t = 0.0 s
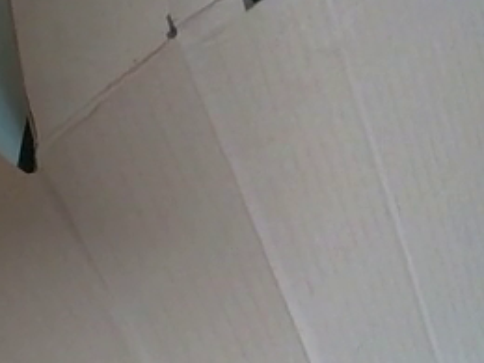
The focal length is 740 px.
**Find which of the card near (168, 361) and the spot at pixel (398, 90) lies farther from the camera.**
The spot at pixel (398, 90).

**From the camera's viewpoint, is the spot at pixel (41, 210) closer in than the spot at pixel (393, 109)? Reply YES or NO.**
YES

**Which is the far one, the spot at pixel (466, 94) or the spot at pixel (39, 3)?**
The spot at pixel (466, 94), it's more distant.

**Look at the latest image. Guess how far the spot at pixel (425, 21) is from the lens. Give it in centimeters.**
It's about 19.2 centimeters away.

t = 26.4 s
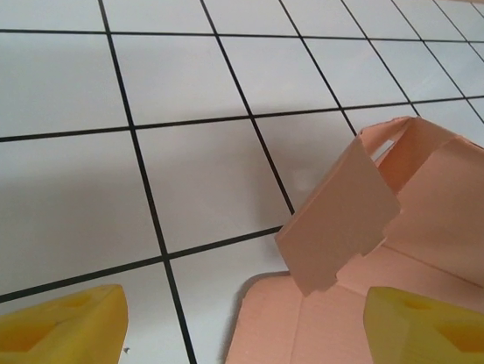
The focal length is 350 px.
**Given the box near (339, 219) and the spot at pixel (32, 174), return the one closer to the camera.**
Pretty sure it's the box near (339, 219).

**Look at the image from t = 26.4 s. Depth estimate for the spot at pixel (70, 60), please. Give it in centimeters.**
About 26.5 centimeters from the camera.

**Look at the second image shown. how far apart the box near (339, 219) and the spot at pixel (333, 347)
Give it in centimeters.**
Estimated: 10.4 centimeters.

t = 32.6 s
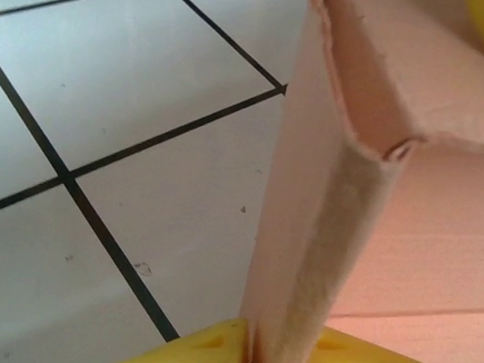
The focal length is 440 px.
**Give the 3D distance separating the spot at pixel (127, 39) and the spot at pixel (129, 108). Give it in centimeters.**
Approximately 4.6 centimeters.

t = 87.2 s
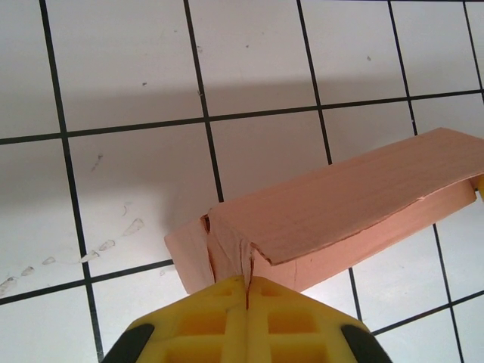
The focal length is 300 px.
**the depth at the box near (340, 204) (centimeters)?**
9.8 centimeters.

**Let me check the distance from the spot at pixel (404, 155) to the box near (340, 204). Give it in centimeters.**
~5.5 centimeters

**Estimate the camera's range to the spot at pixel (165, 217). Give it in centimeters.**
The camera is 21.6 centimeters from the spot at pixel (165, 217).

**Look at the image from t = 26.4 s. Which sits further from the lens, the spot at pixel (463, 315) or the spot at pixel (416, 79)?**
The spot at pixel (416, 79) is deeper.

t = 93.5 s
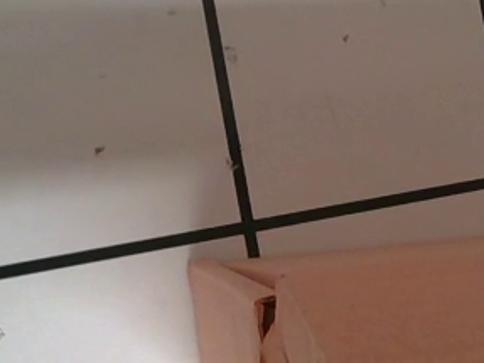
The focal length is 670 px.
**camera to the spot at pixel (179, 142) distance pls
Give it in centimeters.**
I'd say 21.5 centimeters.

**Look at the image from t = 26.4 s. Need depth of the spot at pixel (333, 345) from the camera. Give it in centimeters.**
22.2 centimeters or so.

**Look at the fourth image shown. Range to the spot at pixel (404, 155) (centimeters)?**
About 13.1 centimeters from the camera.

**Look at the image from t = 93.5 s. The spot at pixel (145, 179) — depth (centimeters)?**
Close to 21.2 centimeters.

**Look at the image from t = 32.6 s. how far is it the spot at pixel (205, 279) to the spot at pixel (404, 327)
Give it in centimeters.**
I'd say 6.5 centimeters.

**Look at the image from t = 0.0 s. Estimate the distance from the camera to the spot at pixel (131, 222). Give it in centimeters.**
Looks like 12.7 centimeters.

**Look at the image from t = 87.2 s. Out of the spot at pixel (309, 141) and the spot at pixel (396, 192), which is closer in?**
The spot at pixel (396, 192) is in front.

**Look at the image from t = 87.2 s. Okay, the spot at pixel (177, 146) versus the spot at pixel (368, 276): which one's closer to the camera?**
The spot at pixel (177, 146) is the nearer one.

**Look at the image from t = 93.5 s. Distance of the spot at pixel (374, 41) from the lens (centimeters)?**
It's about 22.9 centimeters away.

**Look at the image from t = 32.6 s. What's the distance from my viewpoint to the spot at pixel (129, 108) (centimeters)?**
Roughly 17.8 centimeters.

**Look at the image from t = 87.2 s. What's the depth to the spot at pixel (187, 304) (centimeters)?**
The spot at pixel (187, 304) sits about 7.3 centimeters away.

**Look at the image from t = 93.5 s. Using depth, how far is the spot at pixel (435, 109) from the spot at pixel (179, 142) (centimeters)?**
It comes to 9.0 centimeters.

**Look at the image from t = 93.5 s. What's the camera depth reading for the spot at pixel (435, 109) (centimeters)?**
About 23.1 centimeters from the camera.

